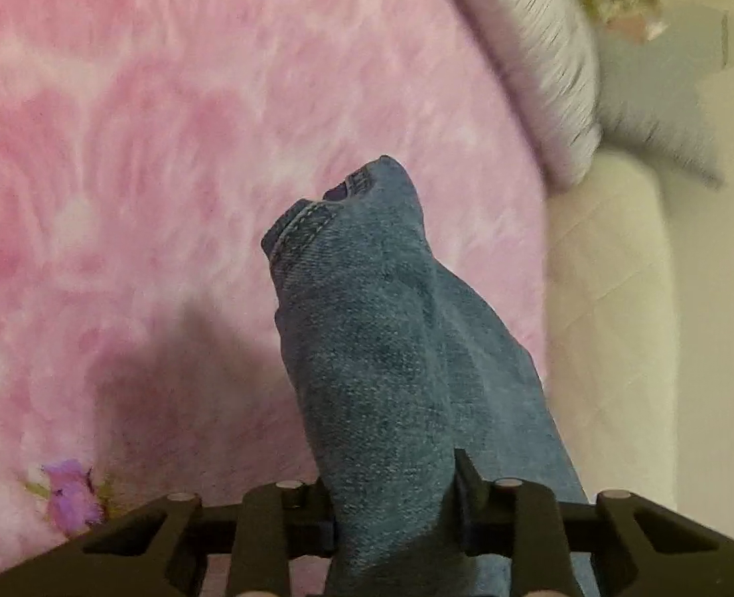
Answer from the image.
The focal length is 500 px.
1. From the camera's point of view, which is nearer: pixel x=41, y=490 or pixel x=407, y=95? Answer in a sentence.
Of pixel x=41, y=490 and pixel x=407, y=95, the lower depth value goes to pixel x=41, y=490.
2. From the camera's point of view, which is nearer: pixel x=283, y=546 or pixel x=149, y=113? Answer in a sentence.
Of pixel x=283, y=546 and pixel x=149, y=113, the lower depth value goes to pixel x=283, y=546.
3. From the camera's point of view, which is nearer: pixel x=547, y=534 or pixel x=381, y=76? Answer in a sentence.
Of pixel x=547, y=534 and pixel x=381, y=76, the lower depth value goes to pixel x=547, y=534.
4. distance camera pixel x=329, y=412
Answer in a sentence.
The scene depth at pixel x=329, y=412 is 4.5 in.
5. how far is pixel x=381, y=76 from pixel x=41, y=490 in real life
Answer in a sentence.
The actual distance between pixel x=41, y=490 and pixel x=381, y=76 is close to 17.5 in.
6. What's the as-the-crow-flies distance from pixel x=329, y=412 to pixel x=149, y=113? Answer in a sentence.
The real-world distance between pixel x=329, y=412 and pixel x=149, y=113 is approximately 8.1 in.
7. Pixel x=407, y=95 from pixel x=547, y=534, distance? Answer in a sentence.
Pixel x=407, y=95 and pixel x=547, y=534 are 19.7 in apart.
